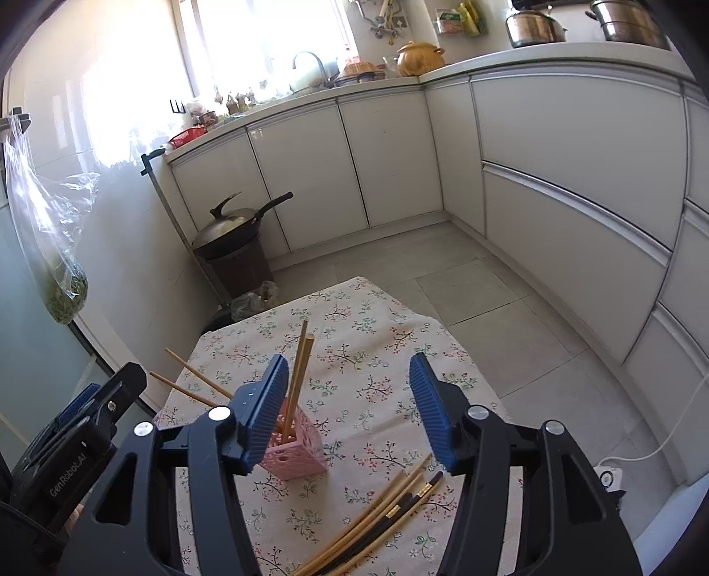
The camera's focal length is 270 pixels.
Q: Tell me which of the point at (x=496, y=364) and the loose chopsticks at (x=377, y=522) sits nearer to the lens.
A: That's the loose chopsticks at (x=377, y=522).
